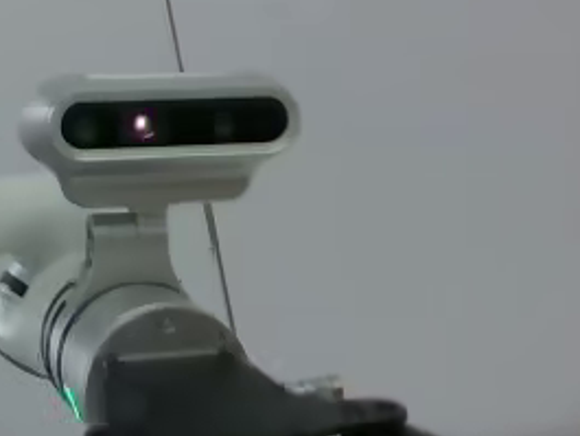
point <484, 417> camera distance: 90.7 centimetres.
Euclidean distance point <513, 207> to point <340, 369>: 15.8 centimetres.
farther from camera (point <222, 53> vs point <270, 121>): Point <222, 53>.
